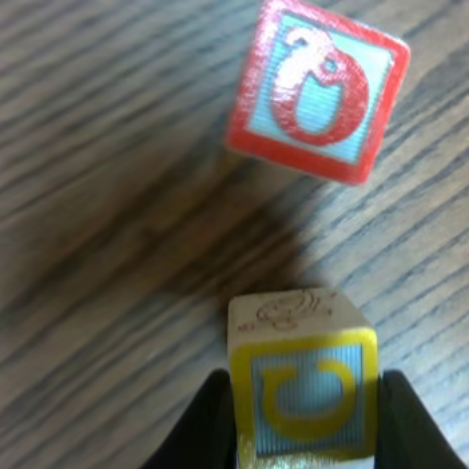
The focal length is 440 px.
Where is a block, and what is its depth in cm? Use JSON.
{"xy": [326, 66], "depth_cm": 8.2}
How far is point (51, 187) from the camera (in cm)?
10.9
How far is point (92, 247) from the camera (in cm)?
11.3
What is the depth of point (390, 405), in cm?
7.7
